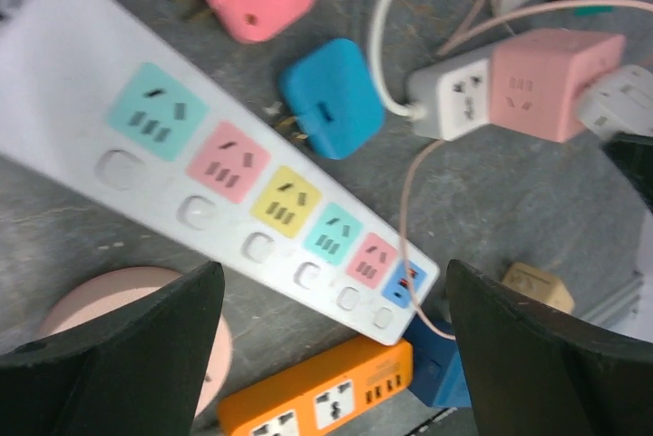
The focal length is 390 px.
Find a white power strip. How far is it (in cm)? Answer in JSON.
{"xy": [82, 99], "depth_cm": 16.6}
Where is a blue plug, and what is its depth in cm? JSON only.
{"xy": [325, 84], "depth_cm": 23.8}
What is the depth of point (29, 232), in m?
0.19
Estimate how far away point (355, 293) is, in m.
0.28
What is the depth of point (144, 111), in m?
0.18
